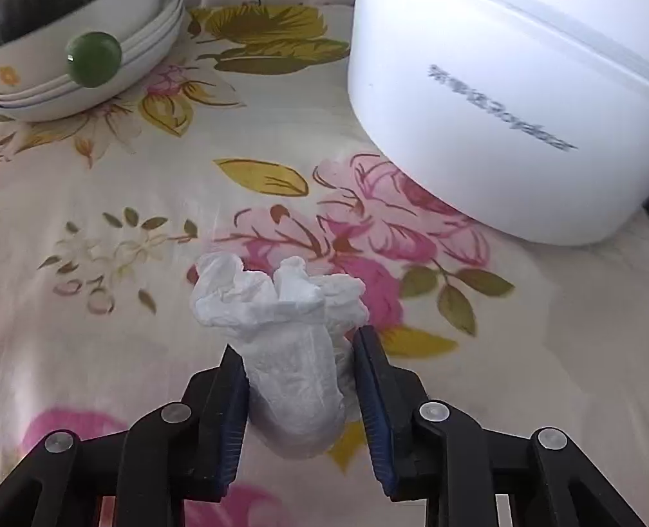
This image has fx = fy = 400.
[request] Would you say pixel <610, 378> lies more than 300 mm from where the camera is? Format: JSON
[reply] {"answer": false}
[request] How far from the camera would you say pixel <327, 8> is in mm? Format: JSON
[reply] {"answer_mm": 302}
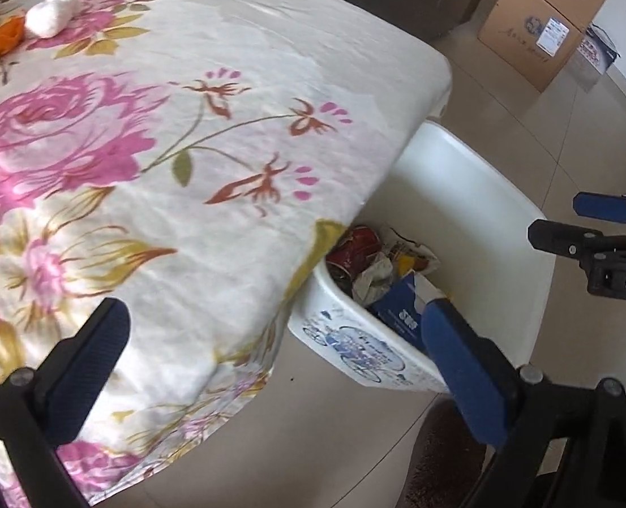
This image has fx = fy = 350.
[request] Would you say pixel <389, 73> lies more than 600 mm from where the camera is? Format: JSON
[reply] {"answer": false}
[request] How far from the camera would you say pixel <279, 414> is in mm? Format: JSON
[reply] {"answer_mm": 436}
